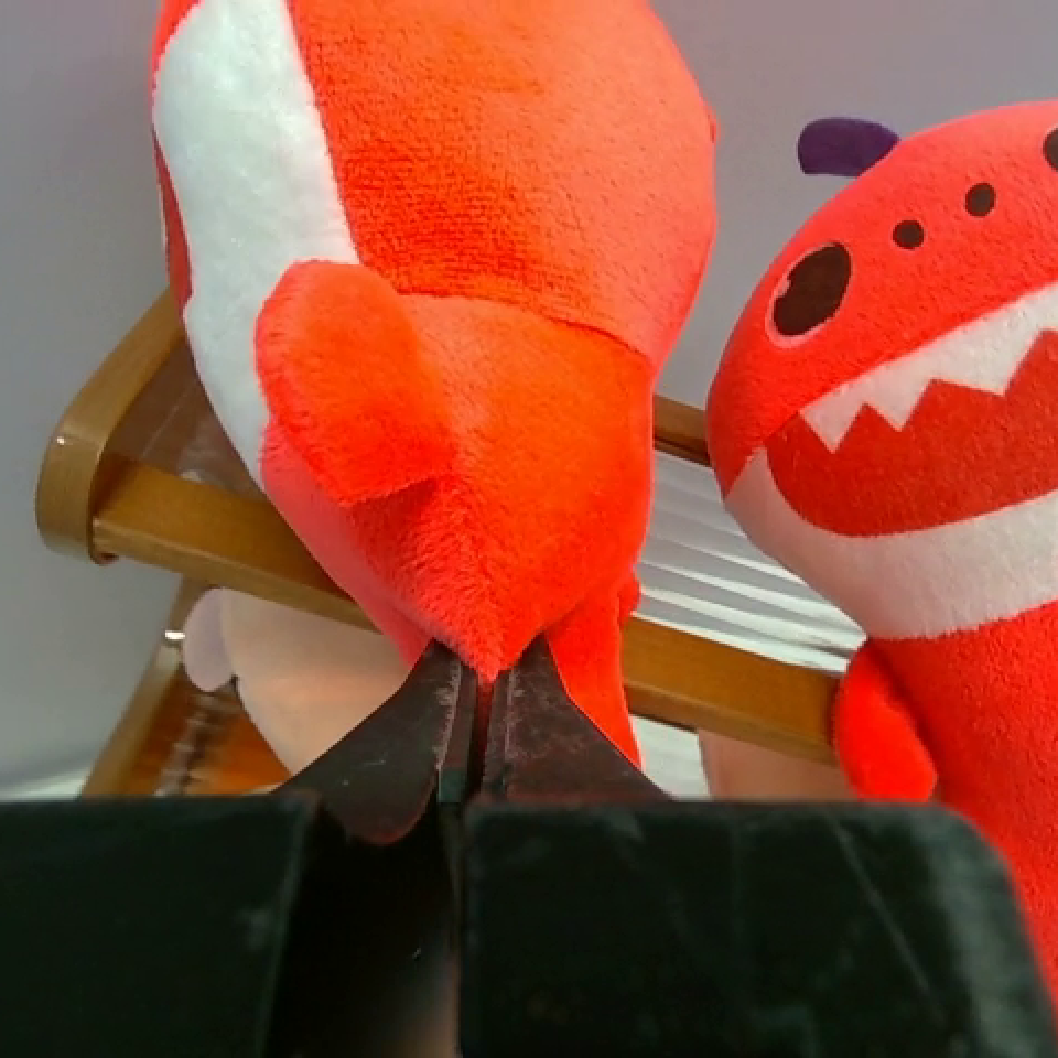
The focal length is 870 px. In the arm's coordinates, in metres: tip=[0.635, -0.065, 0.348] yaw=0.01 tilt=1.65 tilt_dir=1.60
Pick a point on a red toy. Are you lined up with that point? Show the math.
Red toy: pixel (441, 208)
Going straight down, the gripper lands at: (494, 635)
Error right in the picture ≈ -0.021 m
Error up in the picture ≈ 0.035 m
Picture right, in the arm's axes = (cos(yaw), sin(yaw)) = (cos(0.01), sin(0.01)) = (1.000, 0.010)
Picture up, in the arm's axes = (-sin(yaw), cos(yaw)) = (-0.010, 1.000)
Move = error right × picture right + error up × picture up = -0.021 × (1.000, 0.010) + 0.035 × (-0.010, 1.000) = (-0.021, 0.035) m
Goal = tip + move = (0.635, -0.065) + (-0.021, 0.035) = (0.614, -0.030) m
Distance to move = √((-0.021)² + 0.035²) = 0.041 m
Lined up (within 0.02 m)? 0.041 ≥ 0.02, so no
